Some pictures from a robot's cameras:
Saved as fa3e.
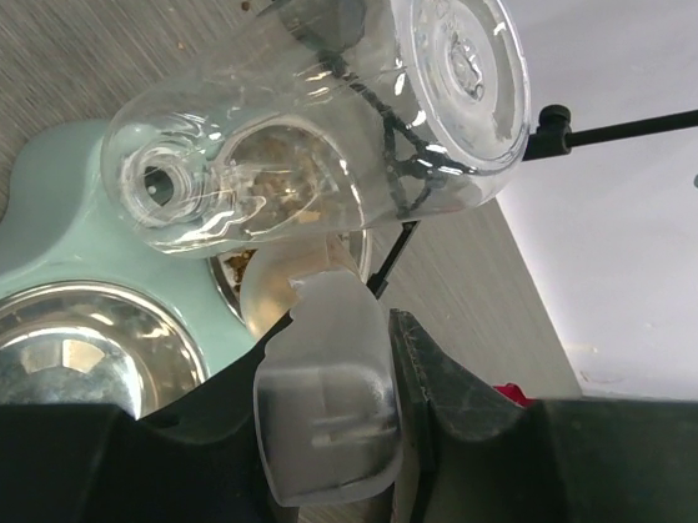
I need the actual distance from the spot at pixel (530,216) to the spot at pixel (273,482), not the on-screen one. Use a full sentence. Measured point to point, the spot at pixel (530,216) and the spot at pixel (273,482) are 65.1 cm apart.
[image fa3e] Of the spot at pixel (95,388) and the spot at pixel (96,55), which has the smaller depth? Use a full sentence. Comparing how far the spot at pixel (95,388) and the spot at pixel (96,55) are from the camera, the nearer is the spot at pixel (95,388).
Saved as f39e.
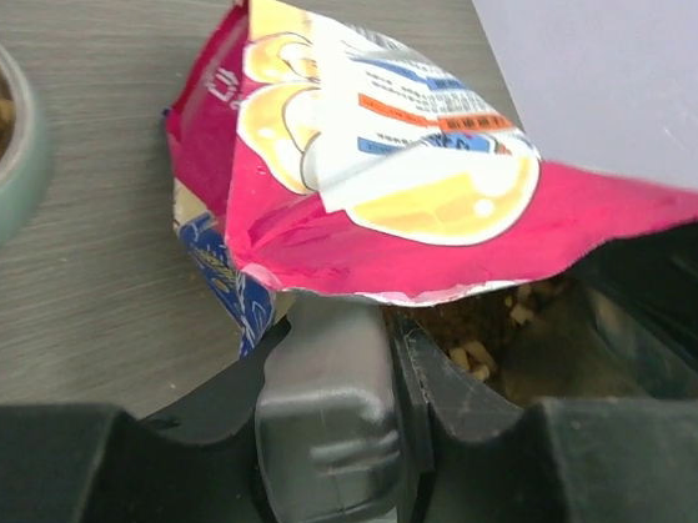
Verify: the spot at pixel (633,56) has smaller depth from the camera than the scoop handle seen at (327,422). no
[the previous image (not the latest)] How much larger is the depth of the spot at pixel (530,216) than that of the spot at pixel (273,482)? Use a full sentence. The difference in camera distance, the spot at pixel (530,216) minus the spot at pixel (273,482), is 59.8 cm.
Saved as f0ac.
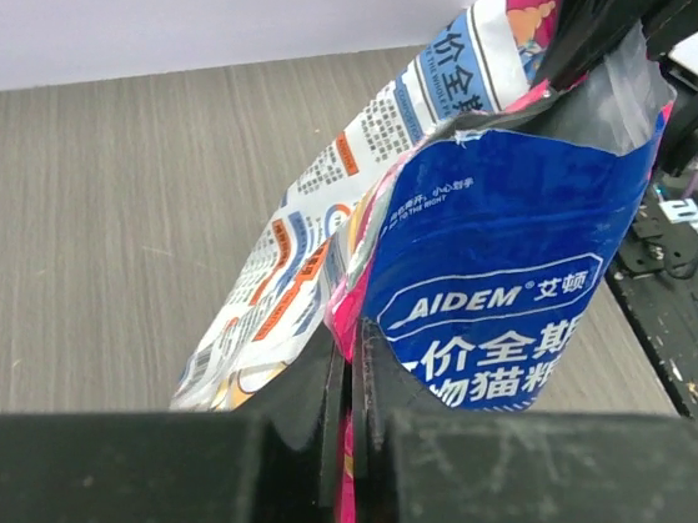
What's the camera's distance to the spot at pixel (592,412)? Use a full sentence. From the lens, the spot at pixel (592,412) is about 42.2 cm away.
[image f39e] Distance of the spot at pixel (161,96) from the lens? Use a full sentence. The spot at pixel (161,96) lies at roughly 40.0 cm from the camera.
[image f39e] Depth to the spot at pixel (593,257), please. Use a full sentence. The camera sees the spot at pixel (593,257) at a depth of 17.0 cm.
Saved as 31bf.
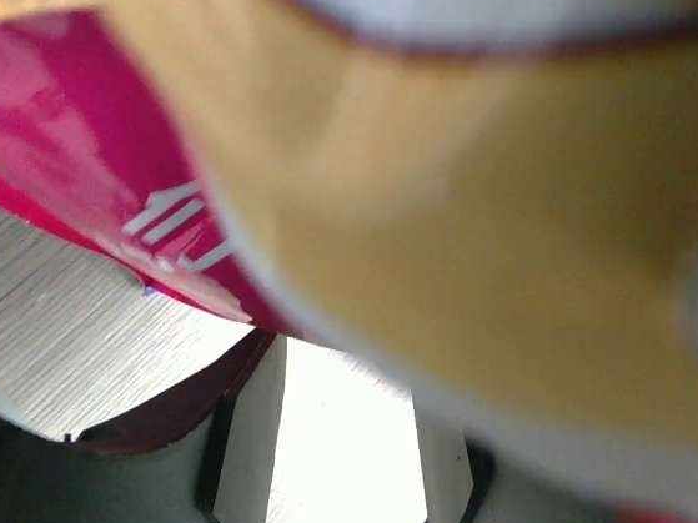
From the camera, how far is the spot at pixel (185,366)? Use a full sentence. The spot at pixel (185,366) lies at roughly 21.2 cm from the camera.
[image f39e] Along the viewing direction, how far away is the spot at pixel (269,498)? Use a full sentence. From where the picture was taken, the spot at pixel (269,498) is about 8.5 cm away.
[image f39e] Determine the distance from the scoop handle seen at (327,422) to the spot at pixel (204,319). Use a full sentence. A string stretched from the scoop handle seen at (327,422) to the spot at pixel (204,319) would measure 30.4 cm.
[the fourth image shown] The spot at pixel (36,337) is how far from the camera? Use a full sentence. The camera's distance to the spot at pixel (36,337) comes out to 17.8 cm.
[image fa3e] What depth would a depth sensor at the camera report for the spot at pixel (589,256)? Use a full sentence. The camera's distance to the spot at pixel (589,256) comes out to 68.8 cm.
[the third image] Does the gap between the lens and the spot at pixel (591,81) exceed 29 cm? no
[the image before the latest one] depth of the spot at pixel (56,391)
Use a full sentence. The distance from the camera to the spot at pixel (56,391) is 41.2 cm.
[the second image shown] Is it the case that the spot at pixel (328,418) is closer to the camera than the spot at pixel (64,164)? yes
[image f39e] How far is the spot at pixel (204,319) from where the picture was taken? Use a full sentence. The range from the camera to the spot at pixel (204,319) is 37.0 cm.
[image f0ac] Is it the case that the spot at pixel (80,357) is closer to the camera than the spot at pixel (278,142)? yes
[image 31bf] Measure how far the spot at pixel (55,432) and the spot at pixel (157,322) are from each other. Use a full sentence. As the crow flies, the spot at pixel (55,432) to the spot at pixel (157,322) is 5.0 cm.
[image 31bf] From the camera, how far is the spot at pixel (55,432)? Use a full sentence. The spot at pixel (55,432) is at a depth of 18.9 cm.
